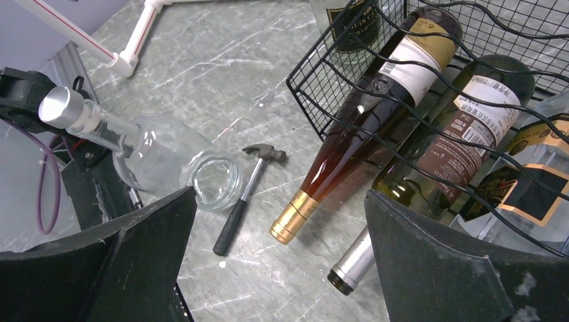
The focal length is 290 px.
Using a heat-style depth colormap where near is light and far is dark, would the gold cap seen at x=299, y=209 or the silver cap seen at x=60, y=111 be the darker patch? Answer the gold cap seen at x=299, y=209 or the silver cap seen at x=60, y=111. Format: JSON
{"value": "the gold cap"}
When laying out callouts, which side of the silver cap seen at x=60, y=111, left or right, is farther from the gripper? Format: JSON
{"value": "left"}
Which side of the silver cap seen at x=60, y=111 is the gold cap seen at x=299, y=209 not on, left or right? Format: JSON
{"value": "left"}
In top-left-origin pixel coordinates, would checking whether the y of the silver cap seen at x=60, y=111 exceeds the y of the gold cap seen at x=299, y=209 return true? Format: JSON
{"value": "no"}
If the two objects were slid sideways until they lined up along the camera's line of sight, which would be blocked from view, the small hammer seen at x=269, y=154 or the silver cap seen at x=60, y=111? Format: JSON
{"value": "the small hammer"}
